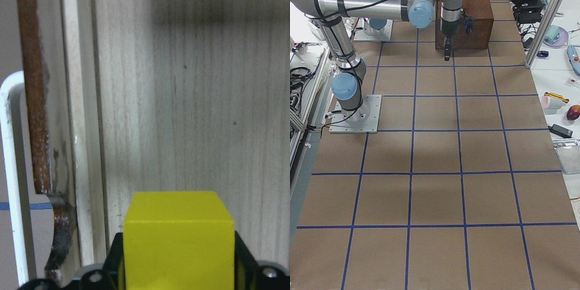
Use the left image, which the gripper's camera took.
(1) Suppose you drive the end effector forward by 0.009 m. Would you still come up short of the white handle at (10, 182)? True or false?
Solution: true
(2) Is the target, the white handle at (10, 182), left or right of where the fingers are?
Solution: left
